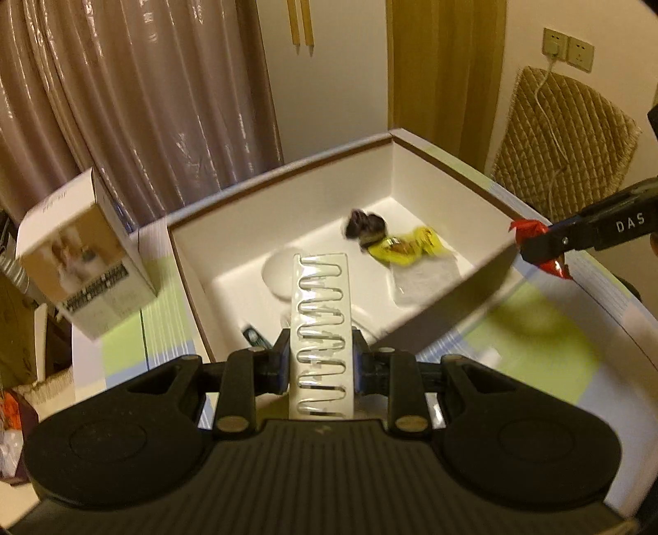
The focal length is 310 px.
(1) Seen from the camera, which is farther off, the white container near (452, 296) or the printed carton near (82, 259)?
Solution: The printed carton
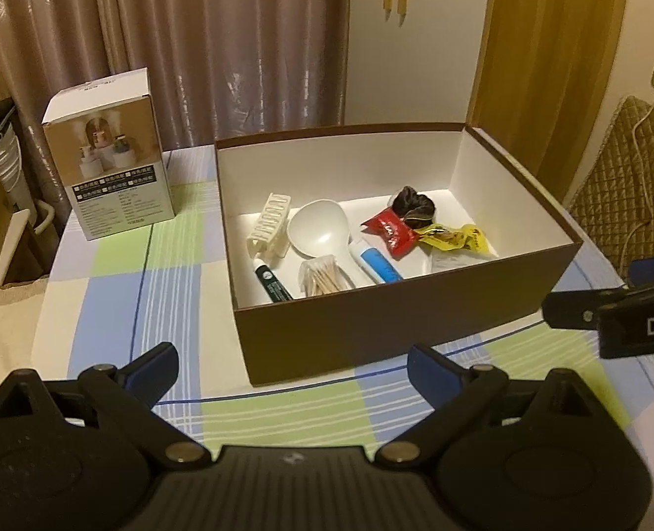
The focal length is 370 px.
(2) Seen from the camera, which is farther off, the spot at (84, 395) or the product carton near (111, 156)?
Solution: The product carton near (111, 156)
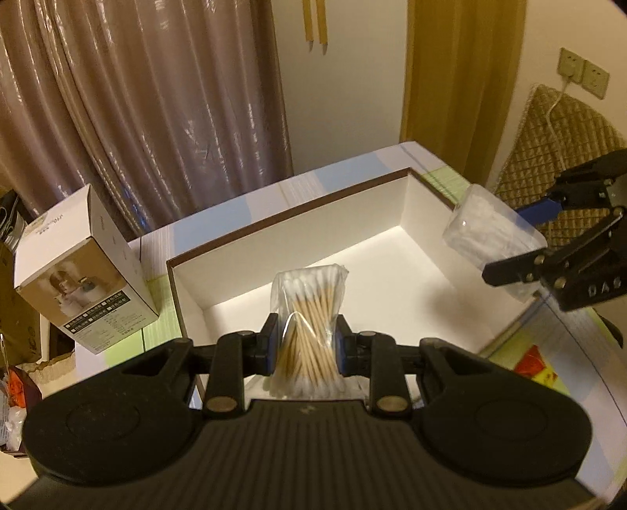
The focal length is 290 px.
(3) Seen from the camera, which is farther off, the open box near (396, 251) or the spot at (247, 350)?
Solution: The open box near (396, 251)
